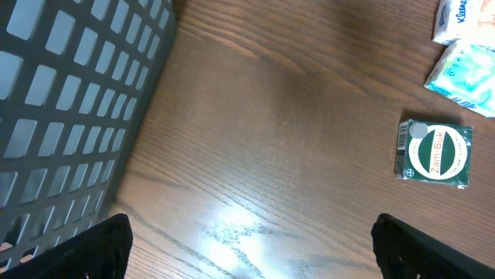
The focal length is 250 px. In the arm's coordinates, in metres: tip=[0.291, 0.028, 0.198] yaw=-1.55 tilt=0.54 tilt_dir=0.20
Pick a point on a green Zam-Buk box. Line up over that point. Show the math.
Green Zam-Buk box: pixel (434, 143)
Spot straight below the gripper: (266, 181)
Gap right in the picture ≈ 0.174 m
Gap up in the picture ≈ 0.043 m
Picture right, in the arm's axes = (cos(yaw), sin(yaw)) = (cos(-1.55), sin(-1.55)) = (0.021, -1.000)
Picture up, in the arm's axes = (-sin(yaw), cos(yaw)) = (1.000, 0.021)
Move = gap right × picture right + gap up × picture up = 0.174 × (0.021, -1.000) + 0.043 × (1.000, 0.021) = (0.047, -0.173) m
New position = tip + move = (0.291, 0.028) + (0.047, -0.173) = (0.338, -0.145) m
Length of the move = √(0.047² + (-0.173)²) = 0.179 m
Lined up before the move (within 0.02 m)? 0.179 ≥ 0.02, so no
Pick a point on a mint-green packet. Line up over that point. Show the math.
Mint-green packet: pixel (461, 78)
Spot straight below the gripper: (266, 181)
Gap right in the picture ≈ 0.199 m
Gap up in the picture ≈ 0.109 m
Picture right, in the arm's axes = (cos(yaw), sin(yaw)) = (cos(-1.55), sin(-1.55)) = (0.021, -1.000)
Picture up, in the arm's axes = (-sin(yaw), cos(yaw)) = (1.000, 0.021)
Move = gap right × picture right + gap up × picture up = 0.199 × (0.021, -1.000) + 0.109 × (1.000, 0.021) = (0.113, -0.197) m
New position = tip + move = (0.291, 0.028) + (0.113, -0.197) = (0.404, -0.169) m
Length of the move = √(0.113² + (-0.197)²) = 0.227 m
Lined up before the move (within 0.02 m)? 0.227 ≥ 0.02, so no
